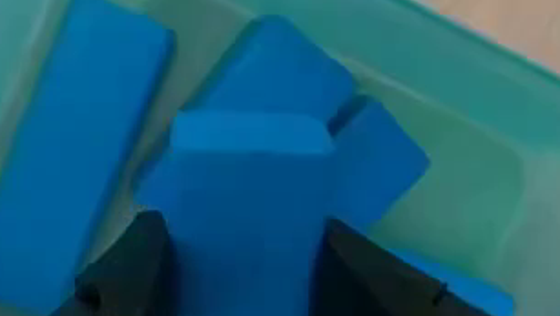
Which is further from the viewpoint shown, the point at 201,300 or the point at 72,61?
the point at 72,61

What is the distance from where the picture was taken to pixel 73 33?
0.150 meters

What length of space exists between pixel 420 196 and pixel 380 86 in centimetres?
4.0

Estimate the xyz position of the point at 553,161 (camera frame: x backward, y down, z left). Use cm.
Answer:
(-21.5, 0.1, -9.0)

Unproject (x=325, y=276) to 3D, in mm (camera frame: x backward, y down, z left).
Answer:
(-91, 18, -6)

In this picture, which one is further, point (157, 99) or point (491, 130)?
point (491, 130)

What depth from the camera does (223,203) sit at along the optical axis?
0.086 metres

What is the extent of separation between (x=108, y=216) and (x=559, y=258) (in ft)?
0.515

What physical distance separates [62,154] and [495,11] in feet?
0.465

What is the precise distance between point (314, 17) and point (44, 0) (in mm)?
82

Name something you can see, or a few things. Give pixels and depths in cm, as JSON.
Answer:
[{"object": "blue block", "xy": [245, 205], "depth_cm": 8.6}]

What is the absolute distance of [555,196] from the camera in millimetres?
218

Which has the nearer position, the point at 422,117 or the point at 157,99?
the point at 157,99

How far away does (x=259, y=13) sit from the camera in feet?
0.592

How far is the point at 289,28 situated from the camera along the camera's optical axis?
15.5 centimetres

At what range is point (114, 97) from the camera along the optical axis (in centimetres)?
15.5

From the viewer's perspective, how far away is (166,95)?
177 millimetres

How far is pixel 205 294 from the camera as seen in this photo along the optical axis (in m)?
0.091
